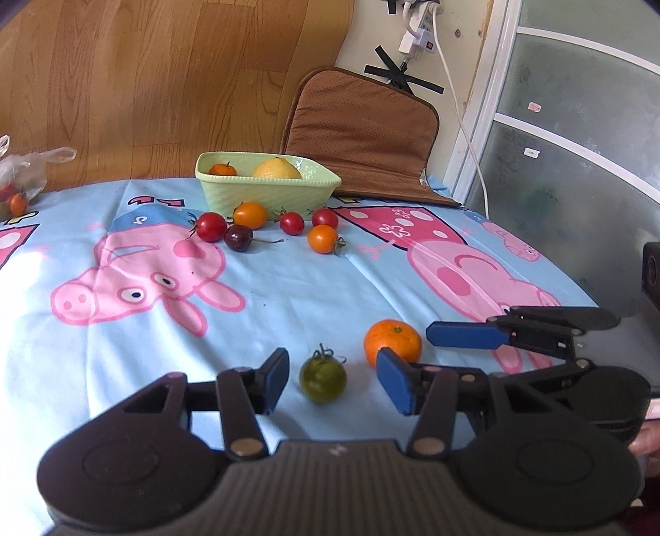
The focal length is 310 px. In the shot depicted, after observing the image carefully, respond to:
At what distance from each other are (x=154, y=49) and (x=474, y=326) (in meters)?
0.563

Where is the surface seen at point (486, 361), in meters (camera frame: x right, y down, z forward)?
(0.117, 0.062, 0.218)

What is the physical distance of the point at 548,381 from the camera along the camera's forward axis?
0.106 metres

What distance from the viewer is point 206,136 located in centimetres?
46.3

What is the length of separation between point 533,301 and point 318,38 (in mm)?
539

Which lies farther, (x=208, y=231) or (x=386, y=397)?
(x=208, y=231)

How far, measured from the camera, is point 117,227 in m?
0.259

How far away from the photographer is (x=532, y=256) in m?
0.477

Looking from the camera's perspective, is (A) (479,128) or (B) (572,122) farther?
(A) (479,128)

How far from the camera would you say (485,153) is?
0.687m

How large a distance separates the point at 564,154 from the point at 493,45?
0.353m

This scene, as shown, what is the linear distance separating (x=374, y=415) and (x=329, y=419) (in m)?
0.027

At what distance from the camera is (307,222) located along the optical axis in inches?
14.10

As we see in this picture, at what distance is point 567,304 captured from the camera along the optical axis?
35.7 cm

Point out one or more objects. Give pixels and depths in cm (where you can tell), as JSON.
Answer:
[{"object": "mandarin", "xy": [393, 343]}, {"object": "lemon", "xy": [277, 169], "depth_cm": 33.7}, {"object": "small orange fruit", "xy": [223, 169]}, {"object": "pale green bowl", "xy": [264, 194], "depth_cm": 31.1}, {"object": "green tomato", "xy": [323, 378], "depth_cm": 15.1}, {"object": "dark cherry", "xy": [238, 238], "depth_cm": 26.4}]

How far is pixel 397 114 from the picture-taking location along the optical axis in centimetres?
58.6

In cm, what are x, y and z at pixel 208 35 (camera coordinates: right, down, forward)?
(-20.5, -39.4, 33.7)
